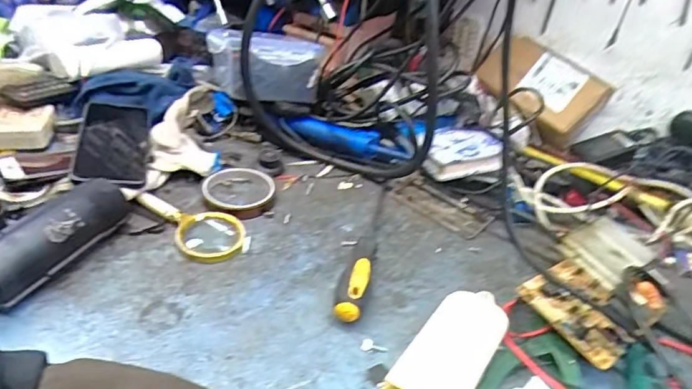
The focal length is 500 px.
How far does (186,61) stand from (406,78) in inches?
13.37

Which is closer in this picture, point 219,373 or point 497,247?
point 219,373

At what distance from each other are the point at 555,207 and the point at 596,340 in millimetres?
202

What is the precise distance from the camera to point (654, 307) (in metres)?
0.496

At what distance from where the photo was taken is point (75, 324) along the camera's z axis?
44.0 cm

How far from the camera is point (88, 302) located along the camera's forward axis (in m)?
0.460

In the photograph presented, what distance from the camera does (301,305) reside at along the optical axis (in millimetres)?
487

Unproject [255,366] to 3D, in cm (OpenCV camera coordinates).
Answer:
(-7.6, 14.5, 42.4)

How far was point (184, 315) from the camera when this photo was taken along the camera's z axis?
46.0cm

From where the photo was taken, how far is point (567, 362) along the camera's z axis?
44.4 cm

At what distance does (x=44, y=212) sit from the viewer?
48.8 cm

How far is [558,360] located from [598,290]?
95 millimetres

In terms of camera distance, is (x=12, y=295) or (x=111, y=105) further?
(x=111, y=105)

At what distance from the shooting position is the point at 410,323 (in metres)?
0.486

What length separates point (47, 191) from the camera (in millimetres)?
549

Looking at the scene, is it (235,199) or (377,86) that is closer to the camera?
(235,199)

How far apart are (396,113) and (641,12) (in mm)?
382

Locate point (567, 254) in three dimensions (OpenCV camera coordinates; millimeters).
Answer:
(238, 65, 540)

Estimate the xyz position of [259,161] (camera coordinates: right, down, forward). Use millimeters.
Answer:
(-115, -44, 669)

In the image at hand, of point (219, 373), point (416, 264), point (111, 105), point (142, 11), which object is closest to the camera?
point (219, 373)

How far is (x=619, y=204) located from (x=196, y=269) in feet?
1.793

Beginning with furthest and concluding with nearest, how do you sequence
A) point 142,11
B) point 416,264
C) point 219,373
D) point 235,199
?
1. point 142,11
2. point 235,199
3. point 416,264
4. point 219,373

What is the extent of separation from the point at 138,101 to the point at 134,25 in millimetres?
148
